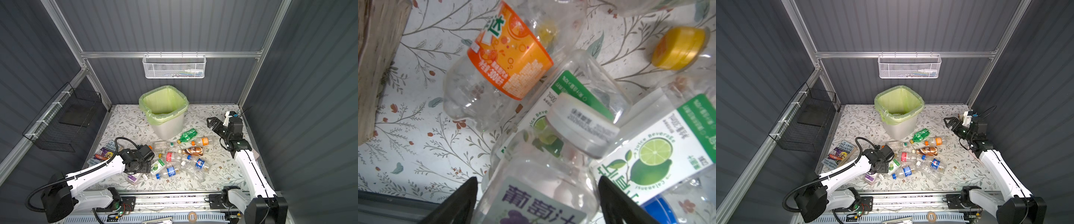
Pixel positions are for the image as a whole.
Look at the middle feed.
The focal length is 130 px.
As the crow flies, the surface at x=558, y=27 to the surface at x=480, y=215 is 158 mm.
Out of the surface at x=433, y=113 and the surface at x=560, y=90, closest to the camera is the surface at x=560, y=90.
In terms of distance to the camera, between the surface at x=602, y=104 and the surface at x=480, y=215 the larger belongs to the surface at x=602, y=104.
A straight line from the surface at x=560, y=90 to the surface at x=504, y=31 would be 54 mm long.
